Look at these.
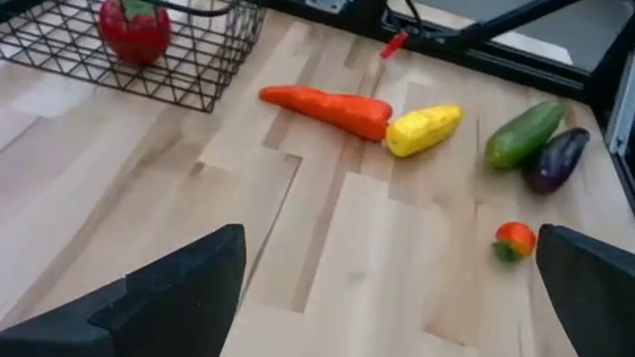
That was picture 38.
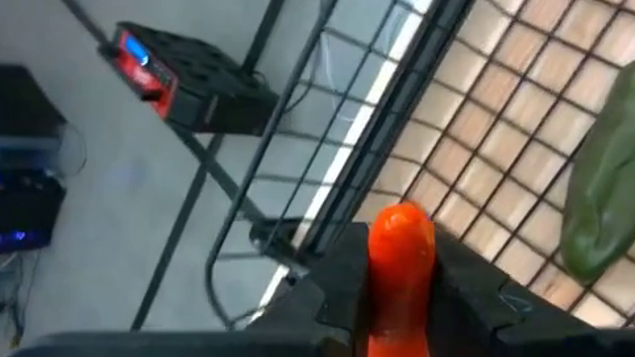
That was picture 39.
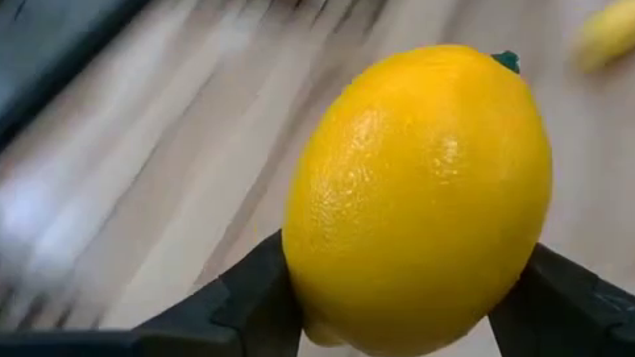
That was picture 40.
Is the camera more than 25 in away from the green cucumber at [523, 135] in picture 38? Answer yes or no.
No.

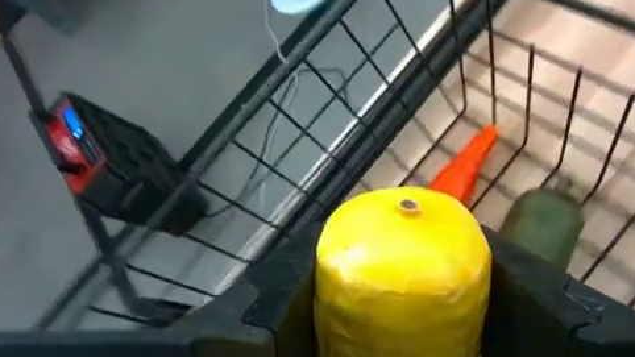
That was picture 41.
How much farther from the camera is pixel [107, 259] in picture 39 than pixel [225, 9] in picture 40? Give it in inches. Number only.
74.1

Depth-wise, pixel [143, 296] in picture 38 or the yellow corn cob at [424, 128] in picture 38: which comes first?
pixel [143, 296] in picture 38

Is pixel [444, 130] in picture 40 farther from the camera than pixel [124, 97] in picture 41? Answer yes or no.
No.

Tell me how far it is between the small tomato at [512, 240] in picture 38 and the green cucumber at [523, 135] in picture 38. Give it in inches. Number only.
5.8

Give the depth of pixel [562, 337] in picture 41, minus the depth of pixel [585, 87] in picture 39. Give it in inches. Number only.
-6.7

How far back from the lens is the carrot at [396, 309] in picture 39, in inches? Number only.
3.4

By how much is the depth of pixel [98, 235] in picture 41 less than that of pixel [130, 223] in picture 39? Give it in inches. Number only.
18.5

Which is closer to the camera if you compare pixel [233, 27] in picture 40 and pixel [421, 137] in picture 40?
pixel [421, 137] in picture 40

